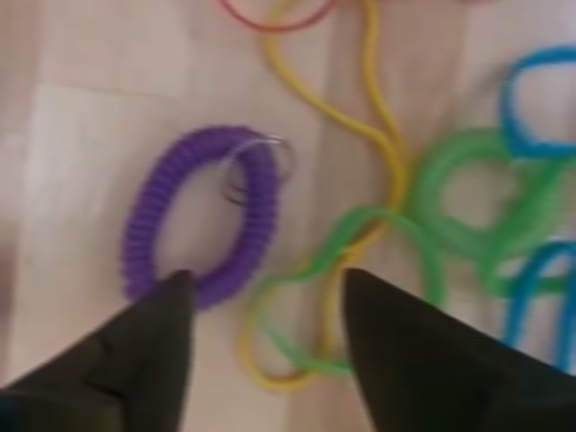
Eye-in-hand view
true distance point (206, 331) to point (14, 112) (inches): 3.4
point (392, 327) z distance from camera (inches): 3.3
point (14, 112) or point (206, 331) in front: point (14, 112)
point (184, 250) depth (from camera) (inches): 5.9
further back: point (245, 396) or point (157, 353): point (245, 396)
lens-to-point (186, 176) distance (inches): 5.8
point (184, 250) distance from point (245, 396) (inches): 2.0
